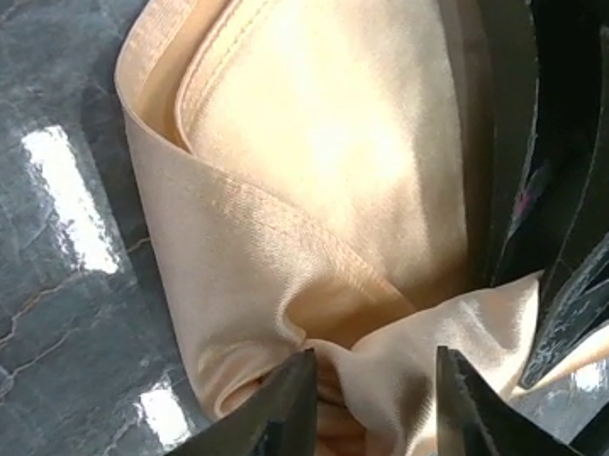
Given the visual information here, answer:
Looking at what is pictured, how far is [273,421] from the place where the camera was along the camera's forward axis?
3.96 inches

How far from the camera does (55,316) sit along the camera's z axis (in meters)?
0.141

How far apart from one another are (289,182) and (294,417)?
77 mm

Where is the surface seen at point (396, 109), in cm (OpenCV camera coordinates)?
(2.6, -3.4, 19.2)

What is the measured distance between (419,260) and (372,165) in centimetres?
3.6

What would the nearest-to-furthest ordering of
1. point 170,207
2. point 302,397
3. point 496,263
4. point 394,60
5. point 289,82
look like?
point 302,397 → point 170,207 → point 289,82 → point 394,60 → point 496,263

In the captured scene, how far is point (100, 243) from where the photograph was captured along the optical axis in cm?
14.5

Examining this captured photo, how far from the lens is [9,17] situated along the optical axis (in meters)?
0.132

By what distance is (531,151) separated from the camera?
191 mm

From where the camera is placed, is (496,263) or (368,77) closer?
(368,77)

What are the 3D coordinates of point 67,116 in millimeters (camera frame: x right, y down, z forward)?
(-46, -22, 139)

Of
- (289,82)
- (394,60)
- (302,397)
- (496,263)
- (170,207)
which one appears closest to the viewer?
(302,397)

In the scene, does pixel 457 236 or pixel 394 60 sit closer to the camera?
pixel 394 60

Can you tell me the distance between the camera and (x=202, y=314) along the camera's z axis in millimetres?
148

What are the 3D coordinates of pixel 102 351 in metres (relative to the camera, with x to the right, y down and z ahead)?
(-0.043, 0.027, 0.147)

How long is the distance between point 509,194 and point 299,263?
8.2cm

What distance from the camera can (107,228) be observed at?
146mm

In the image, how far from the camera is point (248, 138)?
0.535 feet

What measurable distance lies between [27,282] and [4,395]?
0.075ft

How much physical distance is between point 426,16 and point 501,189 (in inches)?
2.20

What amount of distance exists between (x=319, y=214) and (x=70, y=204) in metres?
0.063

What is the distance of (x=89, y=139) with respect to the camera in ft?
0.467

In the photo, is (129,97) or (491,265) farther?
(491,265)
